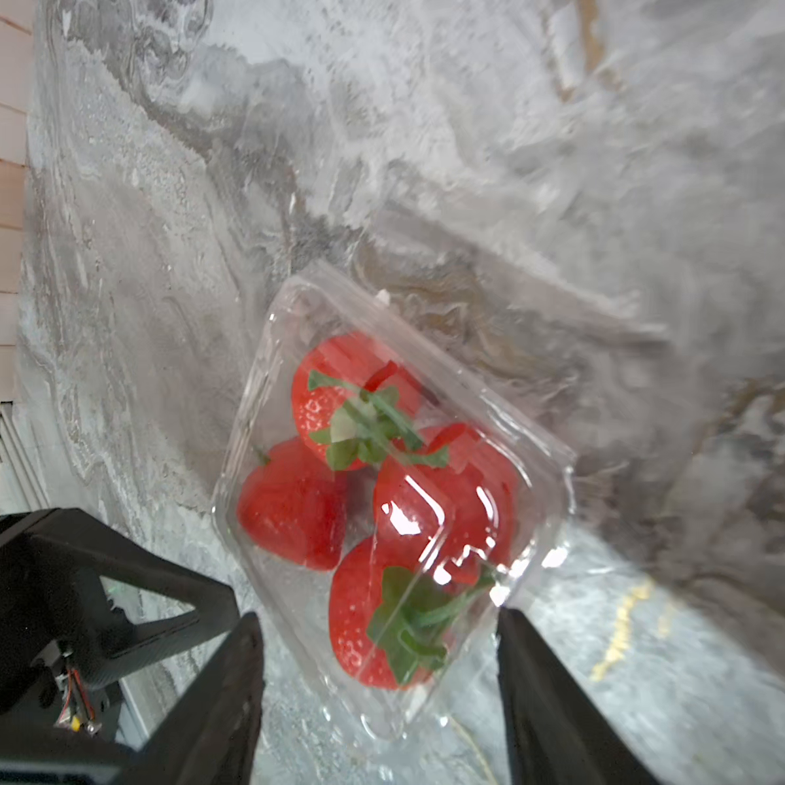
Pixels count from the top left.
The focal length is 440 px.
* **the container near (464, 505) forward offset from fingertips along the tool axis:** 21 mm
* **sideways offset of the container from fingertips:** 19 mm to the right
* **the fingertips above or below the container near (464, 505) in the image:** below
